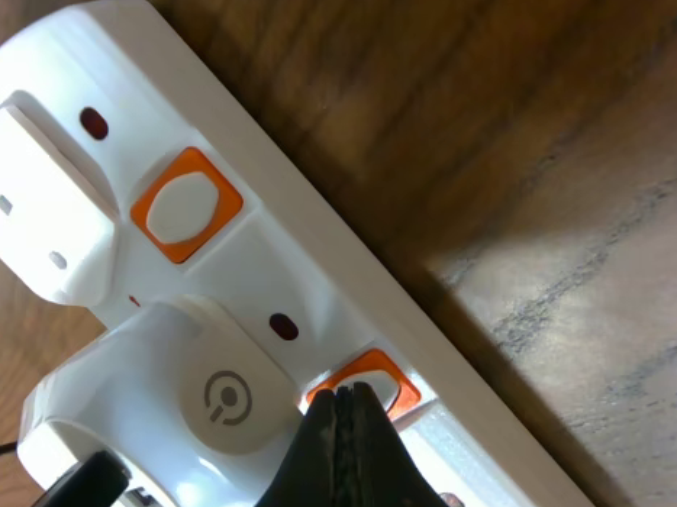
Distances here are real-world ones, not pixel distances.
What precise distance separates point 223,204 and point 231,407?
0.125 ft

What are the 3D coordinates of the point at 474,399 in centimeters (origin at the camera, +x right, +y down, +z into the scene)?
(3.0, 3.3, 10.6)

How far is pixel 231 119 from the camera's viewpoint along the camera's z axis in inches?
3.81

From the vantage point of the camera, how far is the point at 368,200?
10.2 centimetres

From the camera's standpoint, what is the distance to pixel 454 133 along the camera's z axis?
0.088 meters

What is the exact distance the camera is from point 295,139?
0.102 m

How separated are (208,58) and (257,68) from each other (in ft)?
0.040

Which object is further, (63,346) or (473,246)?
(63,346)

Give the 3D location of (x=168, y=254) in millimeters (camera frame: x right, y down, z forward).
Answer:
(-36, 0, 98)

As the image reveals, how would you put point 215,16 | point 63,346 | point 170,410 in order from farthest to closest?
point 63,346 > point 215,16 > point 170,410

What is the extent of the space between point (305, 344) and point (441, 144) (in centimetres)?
4.8

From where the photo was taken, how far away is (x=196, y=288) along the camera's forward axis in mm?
99

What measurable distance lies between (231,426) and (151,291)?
0.141 feet

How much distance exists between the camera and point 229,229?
9.3 cm

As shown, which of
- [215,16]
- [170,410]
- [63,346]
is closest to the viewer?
[170,410]

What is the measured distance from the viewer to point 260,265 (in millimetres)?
94

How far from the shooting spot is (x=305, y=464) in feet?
0.220

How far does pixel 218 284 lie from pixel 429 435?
55 mm

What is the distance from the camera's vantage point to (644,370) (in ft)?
0.319

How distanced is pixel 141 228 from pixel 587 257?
3.51 inches

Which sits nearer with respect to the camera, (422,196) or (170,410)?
(170,410)

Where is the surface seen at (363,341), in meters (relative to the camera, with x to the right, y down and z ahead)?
(0.005, 0.018, 0.096)
